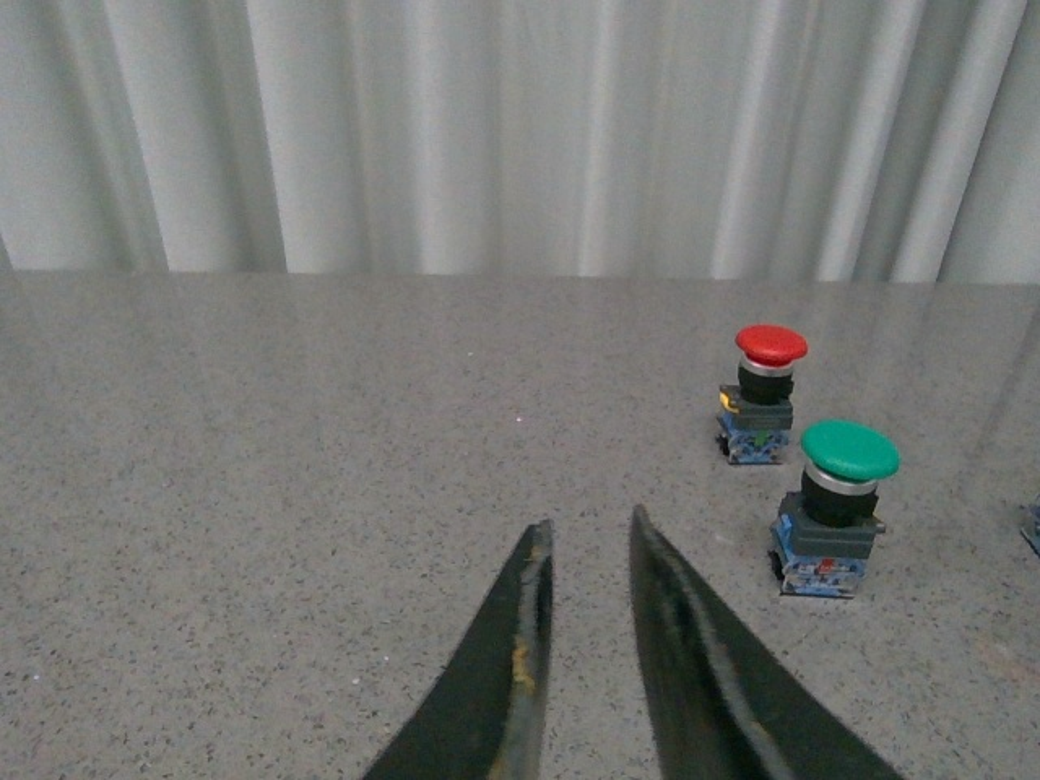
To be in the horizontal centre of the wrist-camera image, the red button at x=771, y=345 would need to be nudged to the left.
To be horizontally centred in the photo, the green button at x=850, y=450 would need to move left.
